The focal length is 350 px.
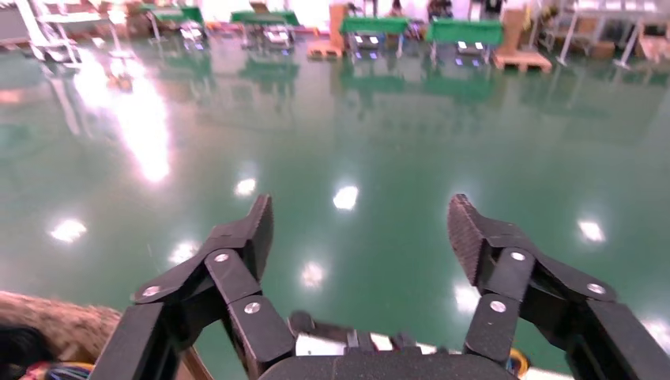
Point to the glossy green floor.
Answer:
(355, 134)

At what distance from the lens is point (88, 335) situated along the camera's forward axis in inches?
11.17

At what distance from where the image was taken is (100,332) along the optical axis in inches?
11.11

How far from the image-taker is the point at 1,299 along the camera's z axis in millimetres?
304

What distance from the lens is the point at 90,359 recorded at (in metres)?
0.285

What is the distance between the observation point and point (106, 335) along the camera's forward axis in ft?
0.925

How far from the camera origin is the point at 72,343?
0.289 metres
